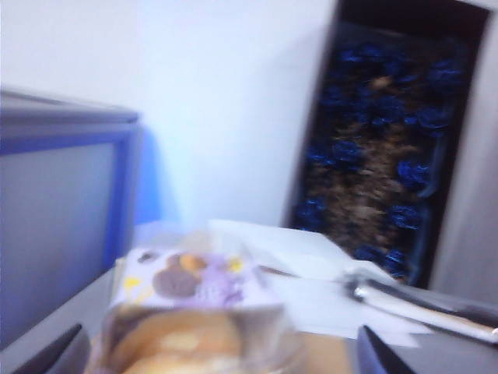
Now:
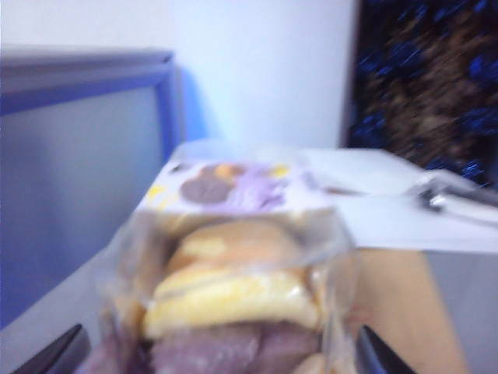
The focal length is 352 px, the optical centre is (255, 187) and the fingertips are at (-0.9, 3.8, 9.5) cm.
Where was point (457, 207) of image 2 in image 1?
[376, 299]
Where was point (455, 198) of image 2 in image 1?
[375, 291]
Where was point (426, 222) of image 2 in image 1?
[350, 310]
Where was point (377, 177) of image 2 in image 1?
[312, 260]
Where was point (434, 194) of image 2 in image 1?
[358, 285]
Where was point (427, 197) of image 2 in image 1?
[352, 287]
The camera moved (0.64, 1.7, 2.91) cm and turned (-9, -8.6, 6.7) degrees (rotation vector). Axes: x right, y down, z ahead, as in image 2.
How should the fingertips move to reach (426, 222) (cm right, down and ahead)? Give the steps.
In image 1: (350, 310)
Lens distortion: small
Without the rotation = (350, 310) rotated by (9, 8.6, -6.7) degrees = (415, 241)
Shift in y = 241 - 222 = 19 px
Pixels from centre = 241 - 187 = 54 px
Depth = (focal length * move down - pixels from centre * move ahead) / shift = (352 * 1.7 - 54 * 2.91) / 19 = (598.4 - 157.14) / 19 = 441.26 / 19 = 23.2 cm
Right of the camera ~ 11.1 cm
Down from the camera ~ 2.3 cm
Offset = (right, down, depth) - fingertips = (11.1, 2.3, 23.2) - (-0.9, 3.8, 9.5) = (12.0, -1.5, 13.7) cm
Between the fingers? no
